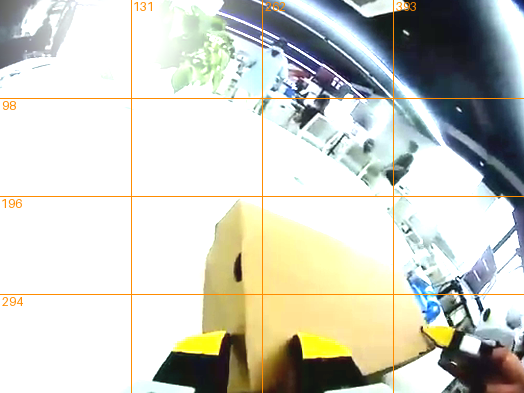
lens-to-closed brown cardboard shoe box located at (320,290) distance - 14.2 centimetres
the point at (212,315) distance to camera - 15.1 centimetres
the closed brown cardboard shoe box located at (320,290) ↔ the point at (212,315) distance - 8.6 centimetres
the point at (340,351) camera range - 7.5 centimetres
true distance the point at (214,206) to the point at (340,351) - 27.6 centimetres
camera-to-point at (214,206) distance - 32.3 centimetres
